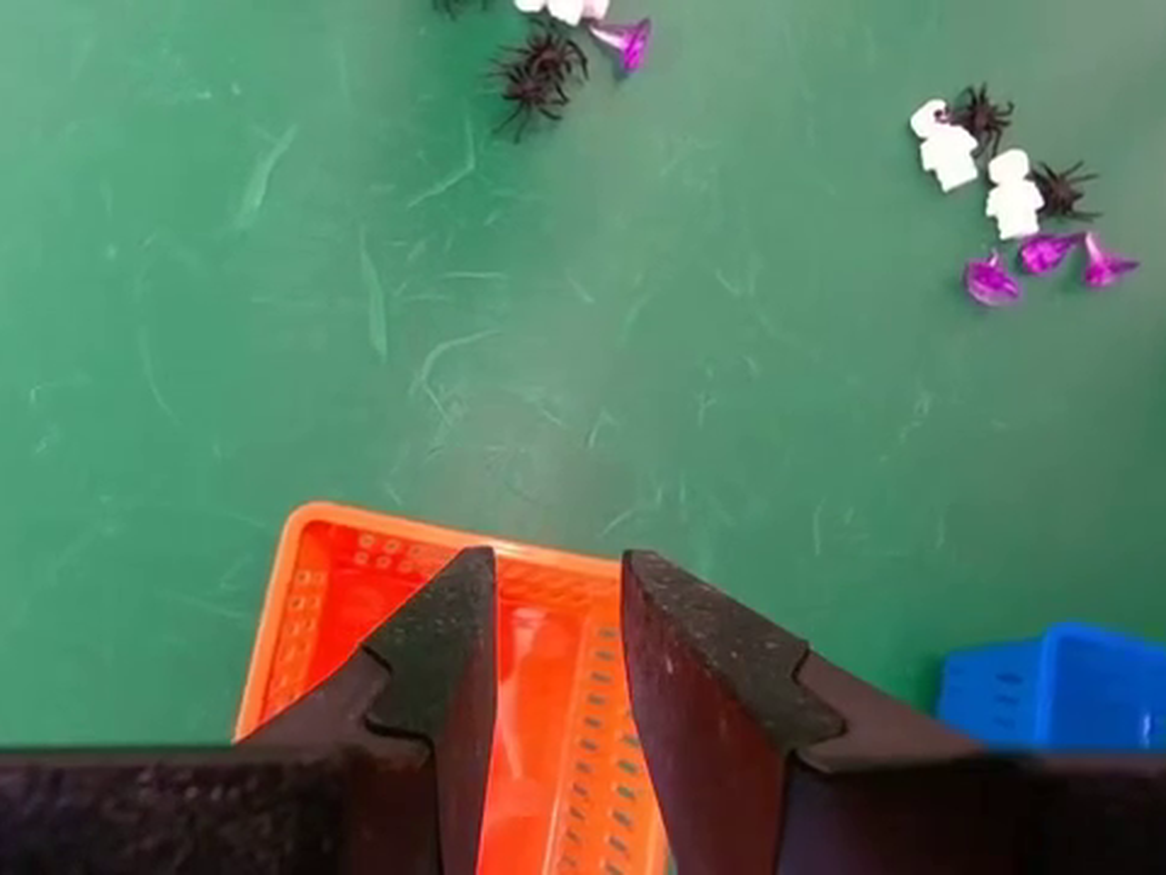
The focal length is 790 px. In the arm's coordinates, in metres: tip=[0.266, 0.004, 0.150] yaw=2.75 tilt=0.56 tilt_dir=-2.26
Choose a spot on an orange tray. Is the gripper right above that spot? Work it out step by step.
Orange tray: at (572, 822)
Where the gripper would land: (437, 589)
Error right in the image ≈ 0.042 m
Error up in the image ≈ -0.073 m
Image right, in the arm's axes = (cos(yaw), sin(yaw)) = (cos(2.75), sin(2.75)) = (-0.924, 0.382)
Image up, in the arm's axes = (-sin(yaw), cos(yaw)) = (-0.382, -0.924)
Move = error right × image right + error up × image up = 0.042 × (-0.924, 0.382) + (-0.073) × (-0.382, -0.924) = (-0.011, 0.083) m
New position = tip + move = (0.266, 0.004) + (-0.011, 0.083) = (0.255, 0.087) m
Distance to move = √((-0.011)² + 0.083²) = 0.084 m
Lined up (within 0.02 m)? 0.084 ≥ 0.02, so no
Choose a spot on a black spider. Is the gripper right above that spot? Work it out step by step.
Black spider: at (1057, 183)
Where the gripper would land: (437, 589)
Error right in the image ≈ 0.258 m
Error up in the image ≈ 0.165 m
Image right, in the arm's axes = (cos(yaw), sin(yaw)) = (cos(2.75), sin(2.75)) = (-0.924, 0.382)
Image up, in the arm's axes = (-sin(yaw), cos(yaw)) = (-0.382, -0.924)
Move = error right × image right + error up × image up = 0.258 × (-0.924, 0.382) + 0.165 × (-0.382, -0.924) = (-0.301, -0.054) m
New position = tip + move = (0.266, 0.004) + (-0.301, -0.054) = (-0.035, -0.050) m
Distance to move = √((-0.301)² + (-0.054)²) = 0.306 m
Lined up (within 0.02 m)? 0.306 ≥ 0.02, so no
